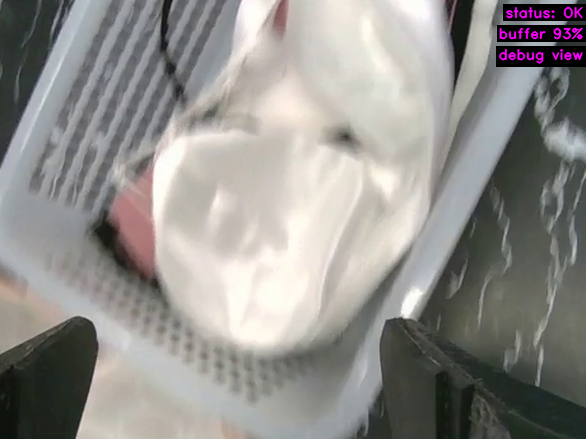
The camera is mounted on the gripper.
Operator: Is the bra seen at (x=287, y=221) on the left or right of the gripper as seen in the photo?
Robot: Right
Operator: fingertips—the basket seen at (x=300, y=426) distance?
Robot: 12.0 cm
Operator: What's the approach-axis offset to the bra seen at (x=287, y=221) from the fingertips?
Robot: 13.4 cm
